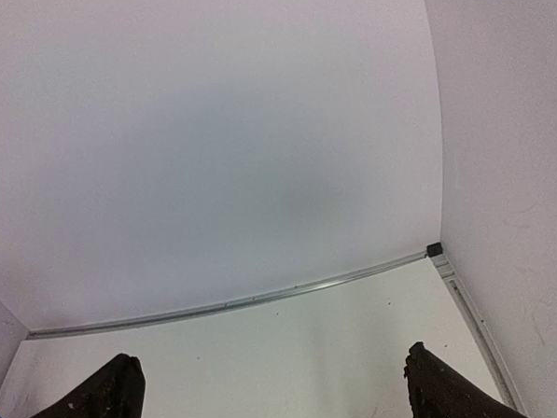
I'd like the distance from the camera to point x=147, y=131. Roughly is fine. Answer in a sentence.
Point x=147, y=131 sits 18 inches from the camera.
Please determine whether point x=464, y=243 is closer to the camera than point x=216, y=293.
yes
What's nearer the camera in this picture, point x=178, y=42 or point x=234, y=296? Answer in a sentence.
Comparing point x=178, y=42 and point x=234, y=296, the smaller distance from the camera belongs to point x=178, y=42.
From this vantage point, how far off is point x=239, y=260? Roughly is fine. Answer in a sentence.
Point x=239, y=260 is at a depth of 23 inches.
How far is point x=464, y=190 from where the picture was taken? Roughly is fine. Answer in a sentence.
The distance from the camera to point x=464, y=190 is 17 inches.
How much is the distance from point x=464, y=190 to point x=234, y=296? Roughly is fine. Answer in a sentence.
The direct distance between point x=464, y=190 and point x=234, y=296 works out to 19 inches.
